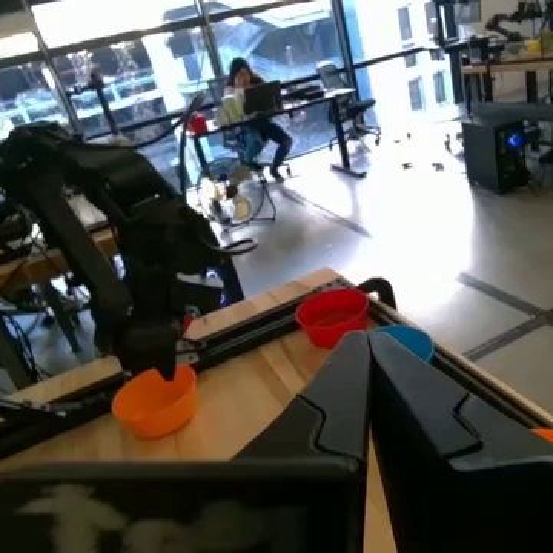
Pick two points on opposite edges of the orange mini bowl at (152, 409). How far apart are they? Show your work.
True size ≈ 11.6 cm
Edge pixels: (112, 408), (196, 399)
Size in the image = √((196 − 112)² + (408 − 399)²) = 84 px
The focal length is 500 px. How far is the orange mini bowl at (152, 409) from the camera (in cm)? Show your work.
Distance from the camera = focal length × true size ÷ size in the image = 500 × 11.6 ÷ 84 = 69.0 cm
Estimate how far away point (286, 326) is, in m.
0.855
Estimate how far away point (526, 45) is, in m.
3.529
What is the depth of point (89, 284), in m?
0.706
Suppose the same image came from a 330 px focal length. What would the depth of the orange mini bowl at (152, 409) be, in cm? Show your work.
Distance from the camera = focal length × true size ÷ size in the image = 330 × 11.6 ÷ 84 = 45.6 cm
